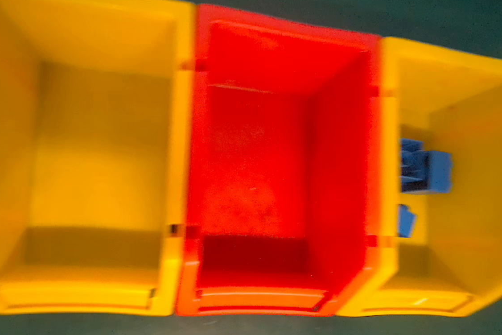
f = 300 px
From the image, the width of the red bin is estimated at 11.7 cm.
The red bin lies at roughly 25.9 cm from the camera.
